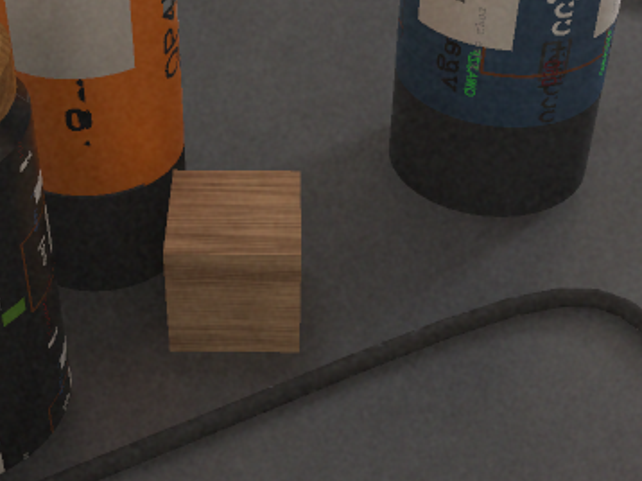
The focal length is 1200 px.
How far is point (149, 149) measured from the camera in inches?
14.79

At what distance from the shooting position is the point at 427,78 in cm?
41.5

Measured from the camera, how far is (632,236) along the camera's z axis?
0.433 meters

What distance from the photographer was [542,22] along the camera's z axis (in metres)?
0.386

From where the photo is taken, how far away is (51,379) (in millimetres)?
338

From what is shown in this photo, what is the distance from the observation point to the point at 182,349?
0.382 metres

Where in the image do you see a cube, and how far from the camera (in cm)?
(234, 261), 35.8 cm
